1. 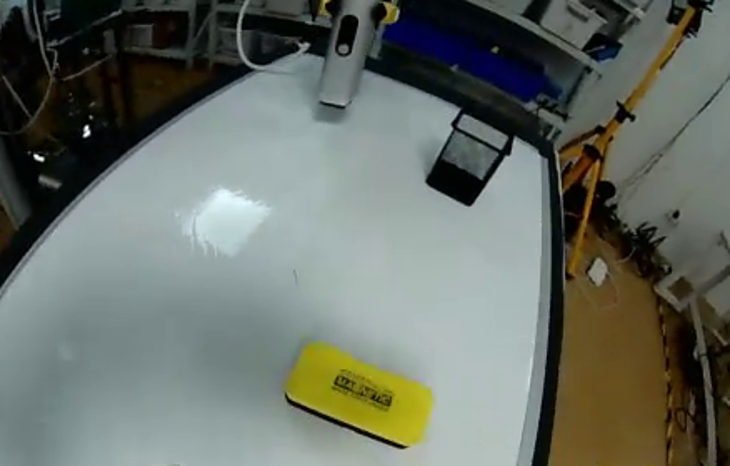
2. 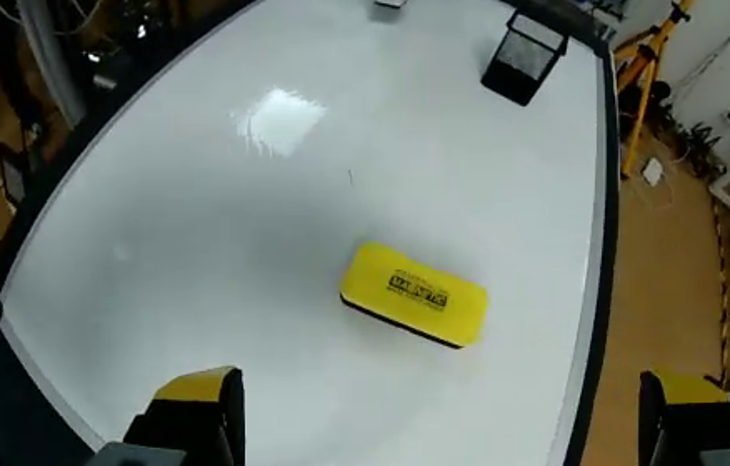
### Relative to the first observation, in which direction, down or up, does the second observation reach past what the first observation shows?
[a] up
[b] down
[b]

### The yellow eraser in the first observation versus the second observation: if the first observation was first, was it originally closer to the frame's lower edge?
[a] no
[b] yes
[b]

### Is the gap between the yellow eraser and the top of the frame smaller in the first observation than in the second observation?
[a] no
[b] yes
[a]

